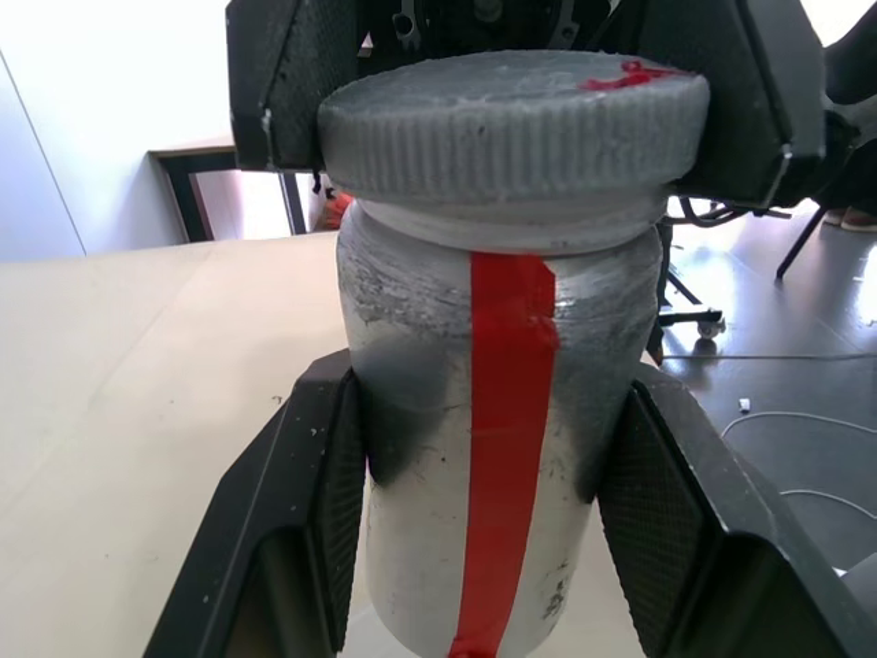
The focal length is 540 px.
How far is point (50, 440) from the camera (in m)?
0.35
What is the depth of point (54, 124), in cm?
85.6
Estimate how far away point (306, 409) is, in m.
0.07
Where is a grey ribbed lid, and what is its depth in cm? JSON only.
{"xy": [488, 126], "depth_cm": 5.2}
